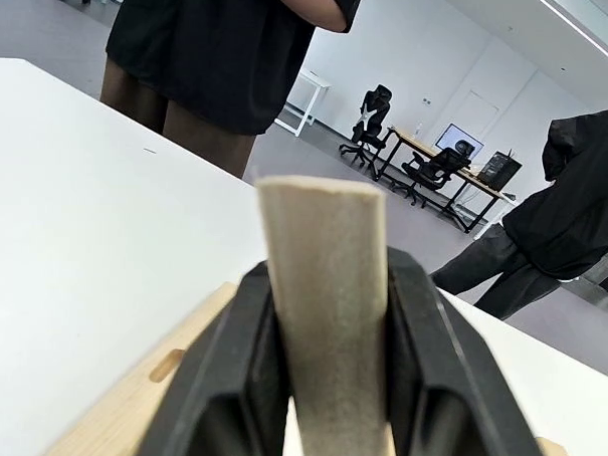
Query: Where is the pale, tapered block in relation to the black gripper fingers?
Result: It is between the two black gripper fingers.
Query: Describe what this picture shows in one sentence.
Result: A black gripper holds a pale, tapered block over a white surface, with two people in dark clothes and some office furniture in the background.
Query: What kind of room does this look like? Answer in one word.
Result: Office
Query: Depth of the spot at pixel 400,280 from the viewer?
Result: ~6.8 cm
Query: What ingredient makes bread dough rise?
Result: Yeast
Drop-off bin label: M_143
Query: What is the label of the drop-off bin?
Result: M_143
Query: I'm trying to tell which is farther from the camera, the leg near 323,279 or the spot at pixel 296,12.
Result: The spot at pixel 296,12
